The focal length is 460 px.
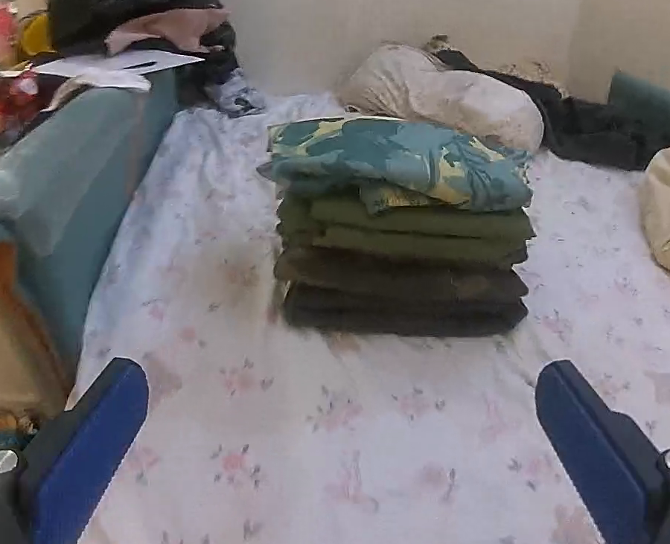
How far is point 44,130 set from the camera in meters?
0.45

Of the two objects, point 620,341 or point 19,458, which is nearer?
point 19,458

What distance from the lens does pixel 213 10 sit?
0.96 meters

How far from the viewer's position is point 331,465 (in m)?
0.40

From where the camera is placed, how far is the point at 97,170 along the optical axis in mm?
530

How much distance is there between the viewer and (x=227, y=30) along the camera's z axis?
1.11m

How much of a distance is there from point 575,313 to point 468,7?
125.0cm

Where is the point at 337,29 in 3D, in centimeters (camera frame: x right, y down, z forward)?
(0.8, -78.7, 134.8)

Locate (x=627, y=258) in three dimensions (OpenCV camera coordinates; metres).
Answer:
(0.539, -0.015, 0.723)

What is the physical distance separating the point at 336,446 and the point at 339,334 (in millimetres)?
150

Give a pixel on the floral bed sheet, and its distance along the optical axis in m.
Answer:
(339, 461), 0.399 m

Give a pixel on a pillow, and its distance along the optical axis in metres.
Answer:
[443,100], 1.130 metres

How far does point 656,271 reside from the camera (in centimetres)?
69.4

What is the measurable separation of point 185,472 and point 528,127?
1104mm

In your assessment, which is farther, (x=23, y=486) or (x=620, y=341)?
(x=620, y=341)

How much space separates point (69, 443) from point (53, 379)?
0.42 metres

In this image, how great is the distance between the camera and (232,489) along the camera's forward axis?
1.188 ft

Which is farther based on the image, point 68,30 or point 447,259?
point 68,30

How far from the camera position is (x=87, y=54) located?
2.563 feet
